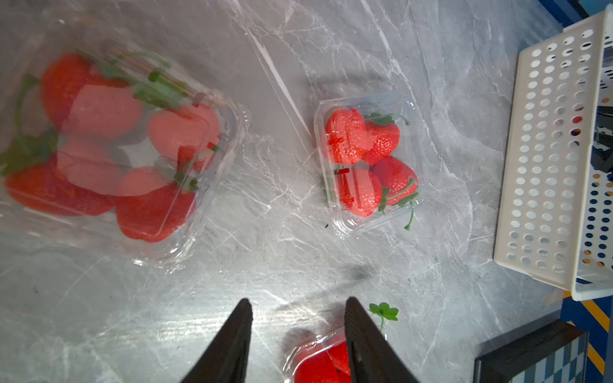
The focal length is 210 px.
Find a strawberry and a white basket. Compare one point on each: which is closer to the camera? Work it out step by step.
Strawberry: pixel (358, 182), depth ≈ 17.3 cm
White basket: pixel (550, 182), depth ≈ 27.4 cm
Comparison: 17.3 < 27.4
Closer: strawberry
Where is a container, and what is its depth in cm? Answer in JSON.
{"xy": [120, 137], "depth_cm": 10.9}
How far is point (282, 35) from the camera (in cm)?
18.0
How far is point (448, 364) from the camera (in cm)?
29.6
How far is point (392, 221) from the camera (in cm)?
24.1
